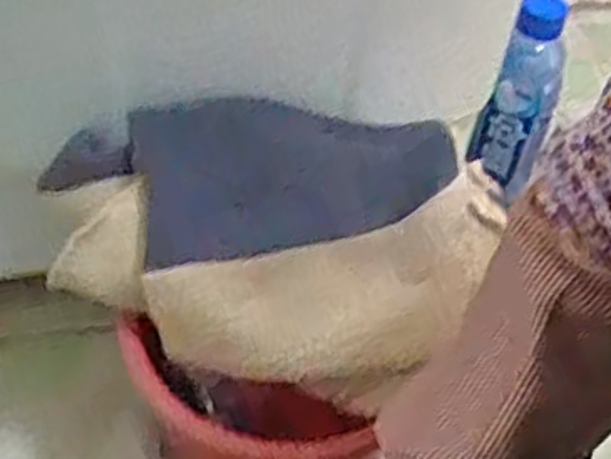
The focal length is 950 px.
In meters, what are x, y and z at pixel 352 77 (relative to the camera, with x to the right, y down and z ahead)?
(0.033, -0.106, 0.668)

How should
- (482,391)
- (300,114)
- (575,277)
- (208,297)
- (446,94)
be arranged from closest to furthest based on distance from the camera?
(575,277) < (482,391) < (208,297) < (300,114) < (446,94)

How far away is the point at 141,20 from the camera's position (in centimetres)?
57.3

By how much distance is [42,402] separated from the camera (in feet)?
2.401

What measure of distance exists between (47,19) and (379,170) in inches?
8.73

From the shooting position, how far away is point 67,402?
73.2cm

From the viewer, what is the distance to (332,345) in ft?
1.794

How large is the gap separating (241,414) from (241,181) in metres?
0.160

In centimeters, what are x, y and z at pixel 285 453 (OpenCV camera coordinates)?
(-1.2, 12.9, 55.3)

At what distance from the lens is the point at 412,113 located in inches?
27.68

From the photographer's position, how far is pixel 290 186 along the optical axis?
598 mm

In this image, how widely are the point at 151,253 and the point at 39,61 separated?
134mm

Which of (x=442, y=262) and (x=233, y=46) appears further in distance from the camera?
(x=233, y=46)

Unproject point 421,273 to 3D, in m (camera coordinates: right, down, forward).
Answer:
(0.067, 0.026, 0.552)

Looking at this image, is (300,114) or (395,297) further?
(300,114)

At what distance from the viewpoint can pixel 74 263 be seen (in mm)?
580

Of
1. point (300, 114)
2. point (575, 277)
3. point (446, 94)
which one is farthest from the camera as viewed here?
point (446, 94)

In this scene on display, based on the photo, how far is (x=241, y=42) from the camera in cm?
61.6

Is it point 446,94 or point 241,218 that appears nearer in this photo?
point 241,218

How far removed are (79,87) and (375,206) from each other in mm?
203

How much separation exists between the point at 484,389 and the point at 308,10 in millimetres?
286

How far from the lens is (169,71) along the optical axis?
2.010 ft

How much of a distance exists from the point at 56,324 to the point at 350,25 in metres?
0.343
